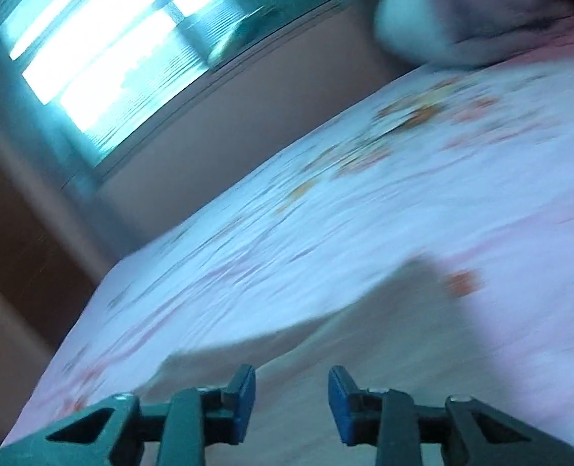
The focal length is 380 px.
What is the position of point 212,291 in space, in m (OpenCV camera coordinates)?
(-0.118, 0.091, 0.580)

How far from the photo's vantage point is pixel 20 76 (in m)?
1.49

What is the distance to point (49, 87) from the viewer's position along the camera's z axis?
176.5 cm

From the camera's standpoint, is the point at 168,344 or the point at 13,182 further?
the point at 13,182

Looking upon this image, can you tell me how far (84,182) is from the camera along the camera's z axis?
1741 millimetres

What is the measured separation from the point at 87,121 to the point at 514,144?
6.920 ft

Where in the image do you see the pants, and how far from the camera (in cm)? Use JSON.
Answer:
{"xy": [350, 326], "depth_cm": 29.6}

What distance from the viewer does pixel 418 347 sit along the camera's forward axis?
0.24 m

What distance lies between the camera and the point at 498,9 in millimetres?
649

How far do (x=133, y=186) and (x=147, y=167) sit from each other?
0.13 meters

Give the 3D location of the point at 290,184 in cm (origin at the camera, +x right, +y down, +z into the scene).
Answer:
(0.6, -10.6, 81.8)

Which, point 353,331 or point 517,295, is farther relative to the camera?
point 353,331

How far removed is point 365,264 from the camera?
37.5 cm

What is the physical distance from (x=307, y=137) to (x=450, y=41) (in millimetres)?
602

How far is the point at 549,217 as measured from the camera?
25.7 cm

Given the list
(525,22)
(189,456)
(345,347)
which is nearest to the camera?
(189,456)

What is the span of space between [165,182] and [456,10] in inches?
60.78

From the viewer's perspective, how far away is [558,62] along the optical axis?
20.34 inches
